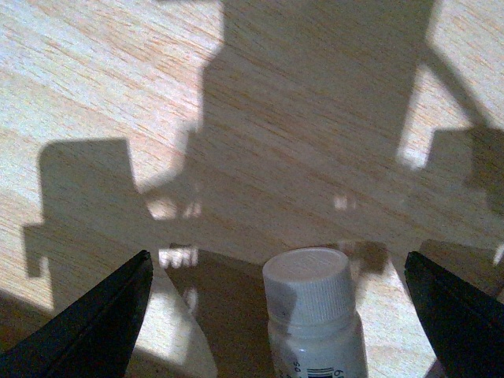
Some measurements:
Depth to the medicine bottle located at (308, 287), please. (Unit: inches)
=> roughly 3.6 in
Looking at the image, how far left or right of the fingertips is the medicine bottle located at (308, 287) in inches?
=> 0.3 in right
